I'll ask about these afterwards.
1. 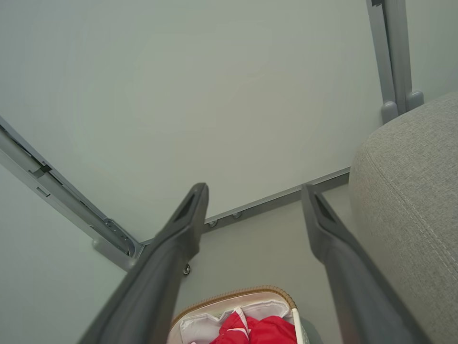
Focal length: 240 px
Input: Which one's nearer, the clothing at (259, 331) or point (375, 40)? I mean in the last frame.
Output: clothing at (259, 331)
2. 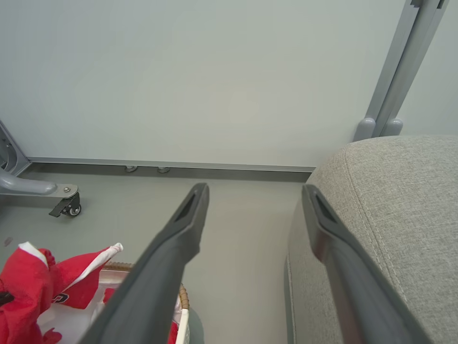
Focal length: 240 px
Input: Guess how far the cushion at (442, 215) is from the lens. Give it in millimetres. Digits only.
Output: 181
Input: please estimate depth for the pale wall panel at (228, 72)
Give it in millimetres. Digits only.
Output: 500
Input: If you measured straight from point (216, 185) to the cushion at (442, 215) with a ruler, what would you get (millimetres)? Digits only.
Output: 574
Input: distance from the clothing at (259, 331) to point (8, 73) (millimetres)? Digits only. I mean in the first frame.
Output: 823
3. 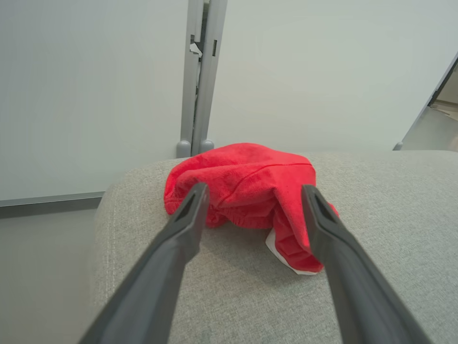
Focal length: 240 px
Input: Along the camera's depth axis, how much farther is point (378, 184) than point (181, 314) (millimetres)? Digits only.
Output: 195
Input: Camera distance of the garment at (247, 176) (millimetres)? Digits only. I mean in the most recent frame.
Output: 182
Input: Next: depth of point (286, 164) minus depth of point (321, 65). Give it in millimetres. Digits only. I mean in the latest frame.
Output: -488
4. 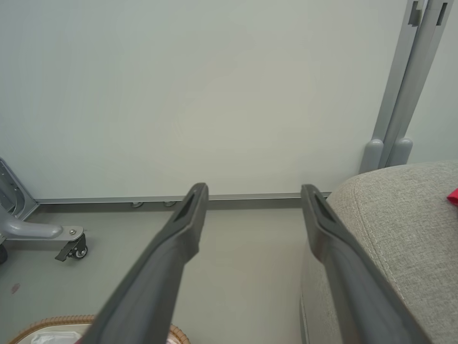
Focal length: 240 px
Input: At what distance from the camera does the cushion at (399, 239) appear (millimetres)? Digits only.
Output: 194
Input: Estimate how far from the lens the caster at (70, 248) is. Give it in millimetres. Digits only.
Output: 596
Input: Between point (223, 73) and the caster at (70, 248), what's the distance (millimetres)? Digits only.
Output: 558
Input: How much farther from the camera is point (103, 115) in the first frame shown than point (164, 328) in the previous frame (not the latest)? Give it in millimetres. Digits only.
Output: 577
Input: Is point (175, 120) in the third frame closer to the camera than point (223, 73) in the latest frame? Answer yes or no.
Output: no
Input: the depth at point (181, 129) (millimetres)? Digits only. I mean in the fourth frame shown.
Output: 541
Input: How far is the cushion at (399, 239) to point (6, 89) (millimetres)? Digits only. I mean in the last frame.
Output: 751
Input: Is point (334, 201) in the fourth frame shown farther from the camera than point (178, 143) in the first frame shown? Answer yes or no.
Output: no
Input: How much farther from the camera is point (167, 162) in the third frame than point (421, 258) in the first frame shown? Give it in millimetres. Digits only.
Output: 167
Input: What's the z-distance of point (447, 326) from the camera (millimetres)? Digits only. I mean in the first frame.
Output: 178
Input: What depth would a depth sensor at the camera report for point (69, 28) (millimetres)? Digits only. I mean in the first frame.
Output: 525
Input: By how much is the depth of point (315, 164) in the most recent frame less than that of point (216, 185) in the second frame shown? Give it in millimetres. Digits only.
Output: 146
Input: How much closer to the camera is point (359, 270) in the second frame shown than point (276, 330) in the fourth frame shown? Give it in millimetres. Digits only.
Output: 375
